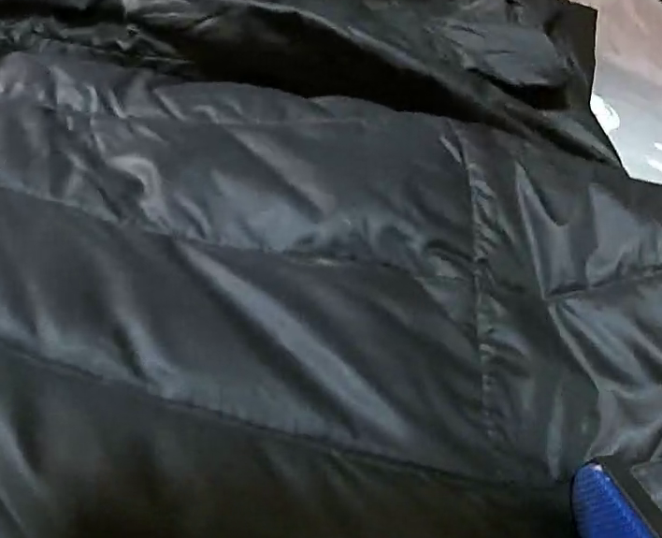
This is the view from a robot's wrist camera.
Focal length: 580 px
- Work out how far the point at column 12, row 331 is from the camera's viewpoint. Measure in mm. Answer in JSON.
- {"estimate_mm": 90}
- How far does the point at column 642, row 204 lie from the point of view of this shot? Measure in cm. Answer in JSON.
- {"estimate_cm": 13.6}
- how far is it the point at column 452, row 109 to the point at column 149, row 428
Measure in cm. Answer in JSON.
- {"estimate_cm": 12.8}
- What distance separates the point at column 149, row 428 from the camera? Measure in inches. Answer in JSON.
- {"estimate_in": 3.3}
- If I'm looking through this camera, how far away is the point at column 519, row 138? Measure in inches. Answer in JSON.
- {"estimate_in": 6.1}
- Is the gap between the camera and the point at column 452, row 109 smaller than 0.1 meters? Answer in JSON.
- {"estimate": false}
